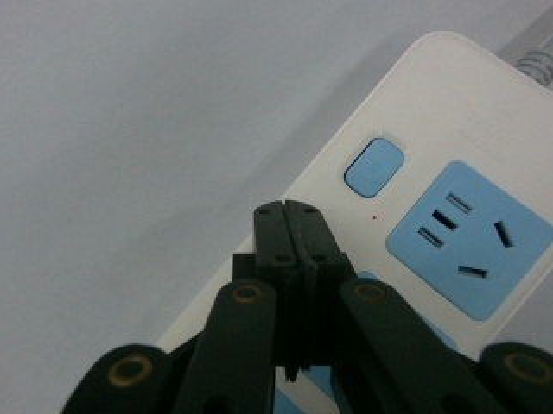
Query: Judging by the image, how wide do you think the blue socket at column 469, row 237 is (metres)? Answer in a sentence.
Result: Side to side, the width of the blue socket at column 469, row 237 is about 0.034 metres.
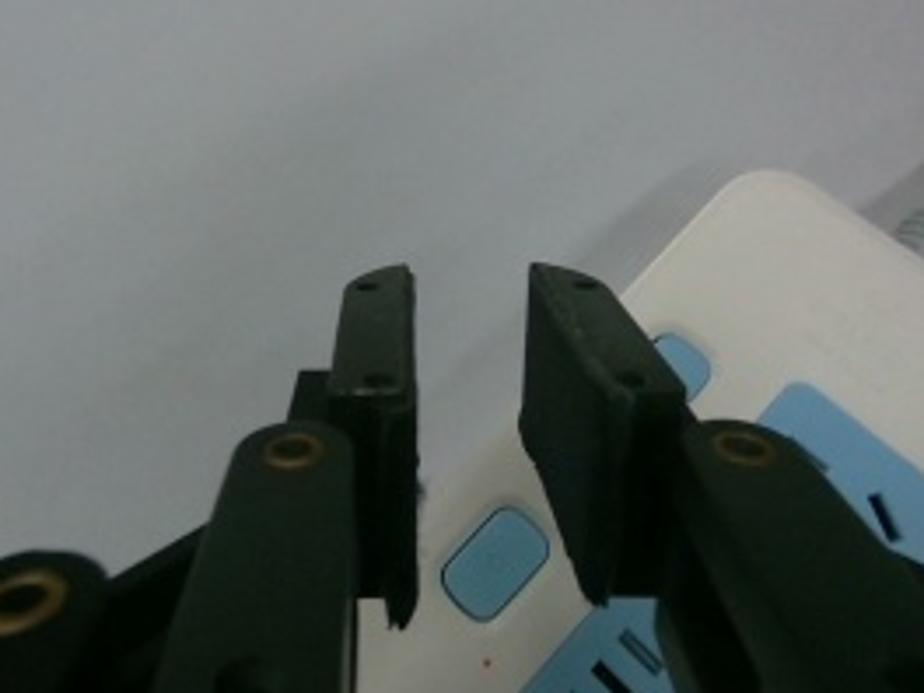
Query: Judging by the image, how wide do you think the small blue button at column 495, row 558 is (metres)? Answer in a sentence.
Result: Side to side, the width of the small blue button at column 495, row 558 is about 0.012 metres.
